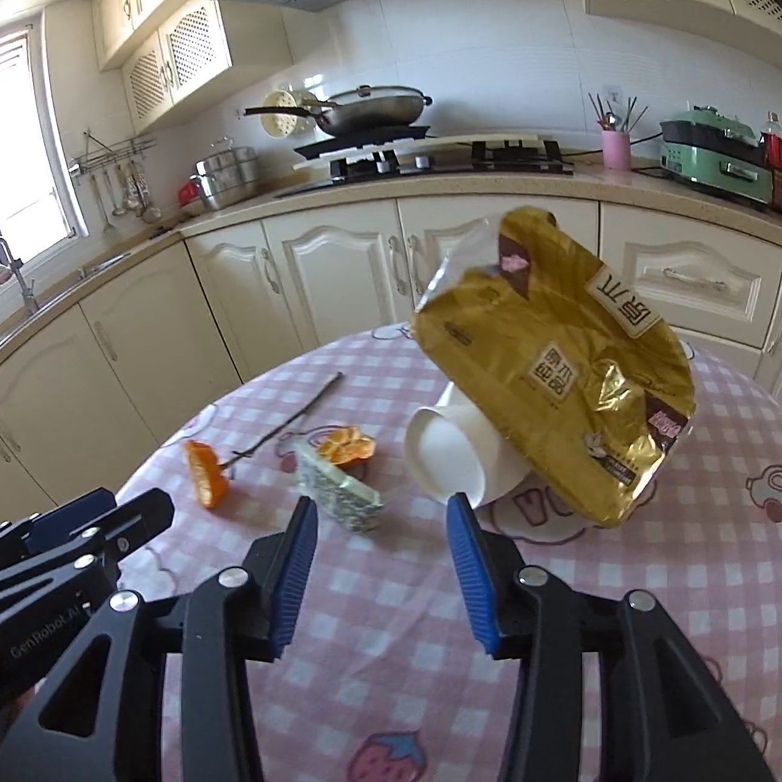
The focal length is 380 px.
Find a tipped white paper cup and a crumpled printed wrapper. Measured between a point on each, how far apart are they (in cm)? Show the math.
Tipped white paper cup: pixel (447, 448), depth ≈ 16.5 cm
Crumpled printed wrapper: pixel (339, 493), depth ≈ 17.3 cm
Difference across the image ≈ 5.3 cm
Depth difference = 17.3 - 16.5 = 0.8 cm
Distance = √(difference across the image² + depth difference²) = √(5.3² + 0.8²) = 5.4 cm
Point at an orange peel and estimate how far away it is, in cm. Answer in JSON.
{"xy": [205, 474], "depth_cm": 19.7}
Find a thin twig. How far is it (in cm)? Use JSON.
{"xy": [278, 429], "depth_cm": 25.1}
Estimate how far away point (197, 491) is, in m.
0.215
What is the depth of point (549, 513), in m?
0.165
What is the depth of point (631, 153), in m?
0.697
